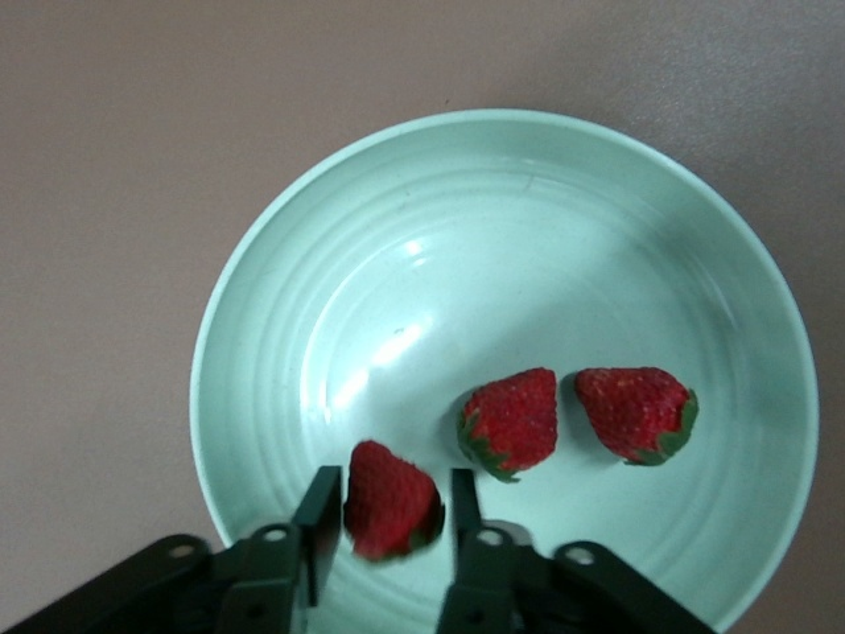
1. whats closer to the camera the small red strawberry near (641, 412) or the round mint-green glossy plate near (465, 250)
The small red strawberry.
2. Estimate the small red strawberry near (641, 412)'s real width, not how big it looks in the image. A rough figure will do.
3 cm.
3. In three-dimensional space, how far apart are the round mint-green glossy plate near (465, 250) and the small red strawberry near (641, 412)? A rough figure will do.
8 cm.
